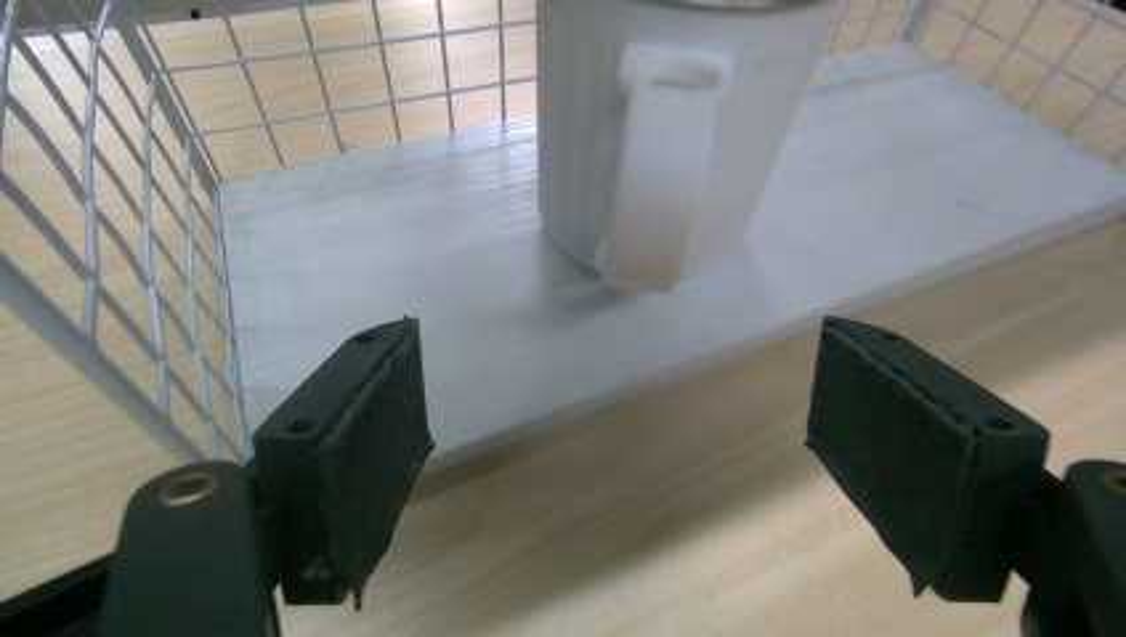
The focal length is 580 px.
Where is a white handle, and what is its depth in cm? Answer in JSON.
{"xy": [673, 80], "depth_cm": 13.3}
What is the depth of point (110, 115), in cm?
15.3
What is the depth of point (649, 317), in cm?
20.2
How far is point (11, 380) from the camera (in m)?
0.191
